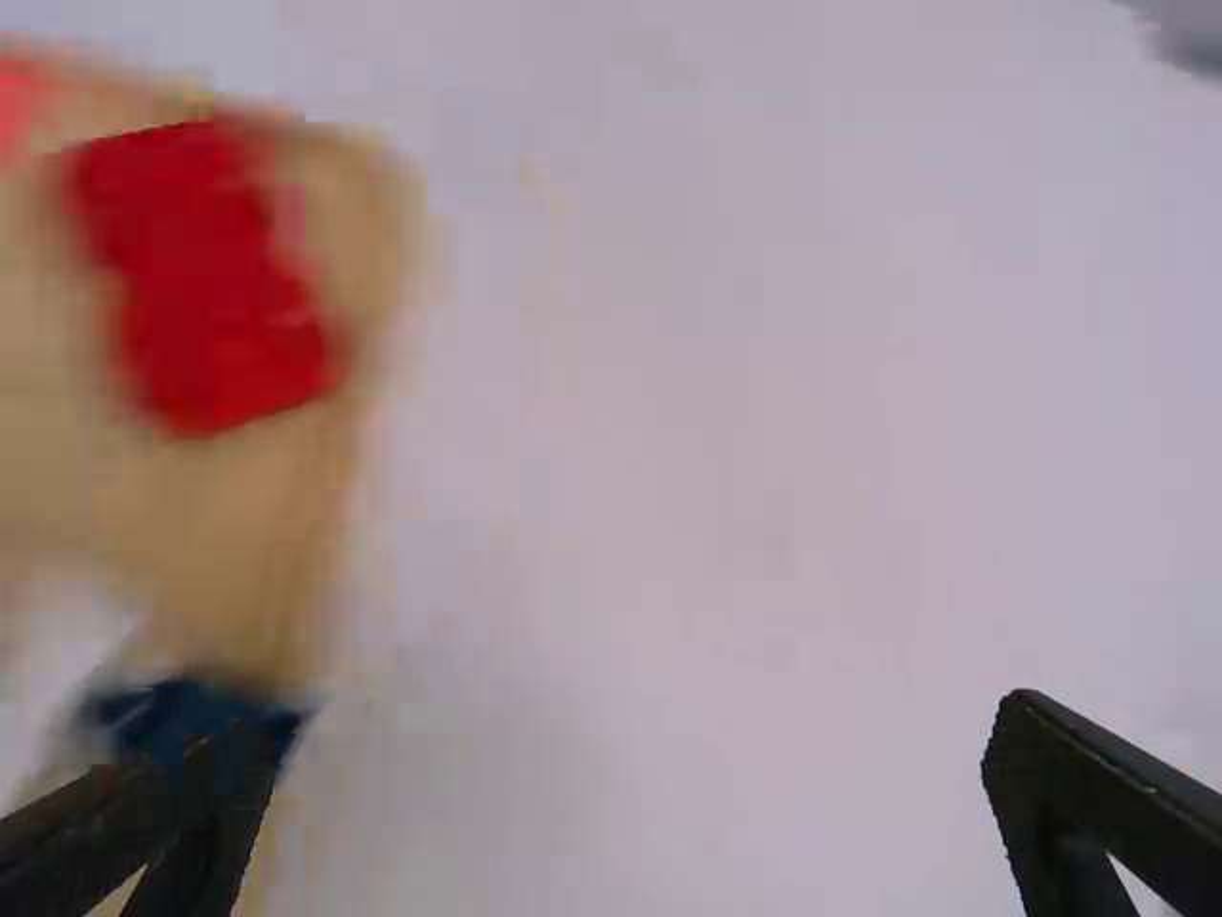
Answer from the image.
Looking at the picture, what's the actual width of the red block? 5.2 cm, roughly.
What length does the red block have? Estimated 9.8 cm.
